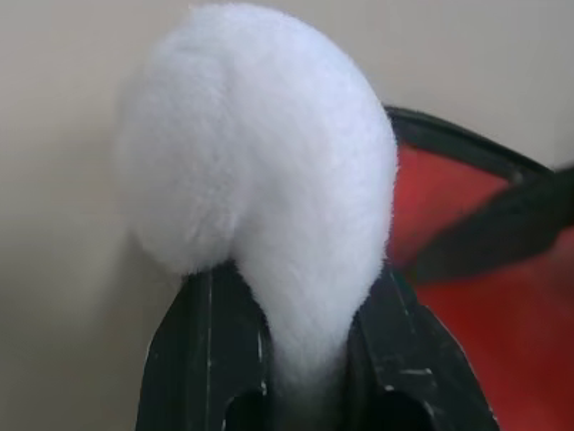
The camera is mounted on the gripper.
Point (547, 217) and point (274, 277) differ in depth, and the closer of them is point (274, 277).
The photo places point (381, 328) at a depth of 7 centimeters.
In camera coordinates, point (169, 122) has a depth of 7 centimeters.
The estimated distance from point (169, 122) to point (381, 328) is 4 centimeters.
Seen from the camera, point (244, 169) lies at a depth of 7 centimeters.
